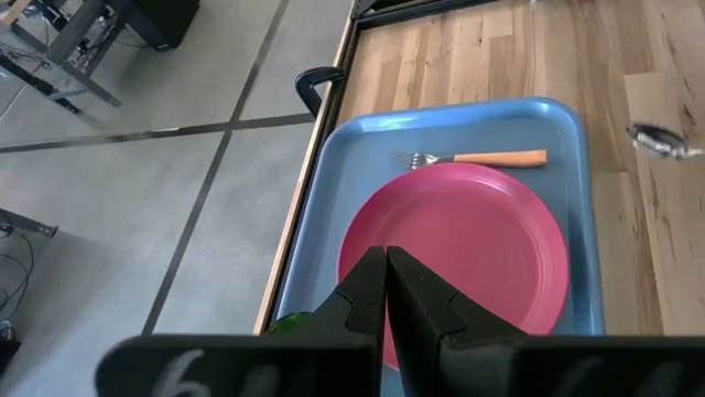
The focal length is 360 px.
Question: So how far away from us is the spot at pixel (x=556, y=195) in this picture? [m] Leave out the unit.
Answer: 0.42

Question: How much distance lies between the spot at pixel (x=62, y=94) and the spot at pixel (x=230, y=102), point to point? [m] Leave out the unit.
Answer: 1.94

Question: Tell me how far into the scene the spot at pixel (x=62, y=94) sits, measured from the camera. [m] Leave out the unit.
Answer: 3.15

Question: Can you tell me whether the spot at pixel (x=531, y=322) or the spot at pixel (x=85, y=94) is closer to the camera?
Answer: spot at pixel (x=531, y=322)

Question: what is distance of the spot at pixel (x=492, y=249) to the camera
[m] Leave out the unit.
Answer: 0.41

